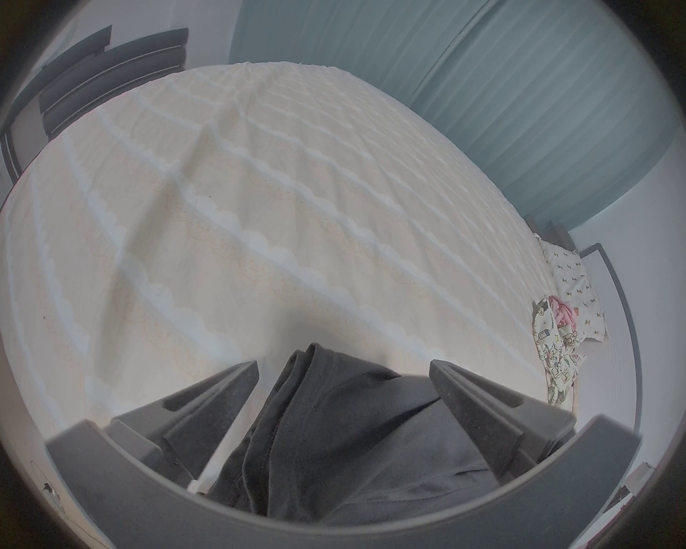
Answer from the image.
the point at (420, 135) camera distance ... 50.2 cm
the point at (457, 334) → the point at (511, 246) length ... 49.3 cm
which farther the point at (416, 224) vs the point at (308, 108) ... The point at (308, 108)
